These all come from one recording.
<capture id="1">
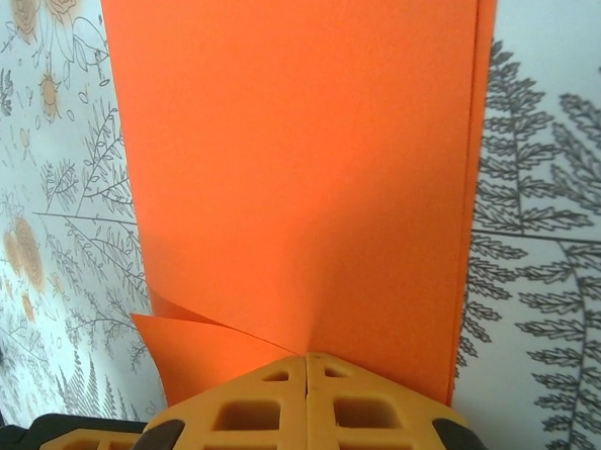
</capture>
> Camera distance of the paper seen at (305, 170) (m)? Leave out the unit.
0.081
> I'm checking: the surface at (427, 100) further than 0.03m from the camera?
Yes.
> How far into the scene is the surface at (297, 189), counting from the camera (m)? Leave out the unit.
0.084
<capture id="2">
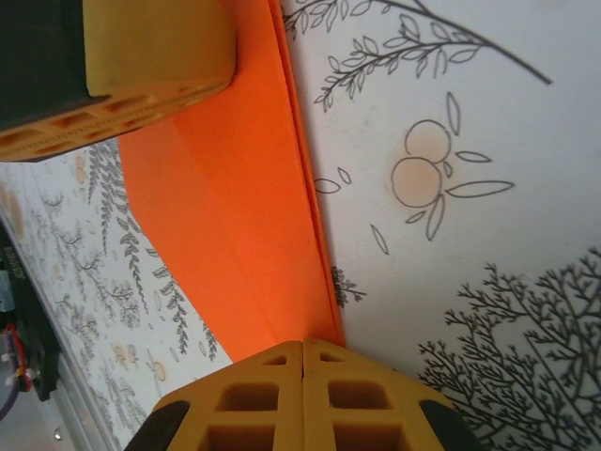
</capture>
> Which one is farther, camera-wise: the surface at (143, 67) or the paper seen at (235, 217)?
paper seen at (235, 217)
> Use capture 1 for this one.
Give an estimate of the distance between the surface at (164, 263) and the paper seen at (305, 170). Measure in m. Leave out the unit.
0.070
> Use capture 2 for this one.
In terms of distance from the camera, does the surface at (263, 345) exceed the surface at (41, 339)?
No.
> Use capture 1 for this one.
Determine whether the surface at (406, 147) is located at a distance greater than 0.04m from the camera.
Yes.
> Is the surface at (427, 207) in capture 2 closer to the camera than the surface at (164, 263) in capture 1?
Yes.
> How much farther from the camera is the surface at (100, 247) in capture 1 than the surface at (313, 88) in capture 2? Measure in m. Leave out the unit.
0.081
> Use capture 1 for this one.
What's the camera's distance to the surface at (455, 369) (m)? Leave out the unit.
0.069
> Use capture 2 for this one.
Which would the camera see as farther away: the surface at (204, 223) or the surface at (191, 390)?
surface at (204, 223)
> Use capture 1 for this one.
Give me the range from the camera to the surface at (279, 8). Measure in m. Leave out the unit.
0.077
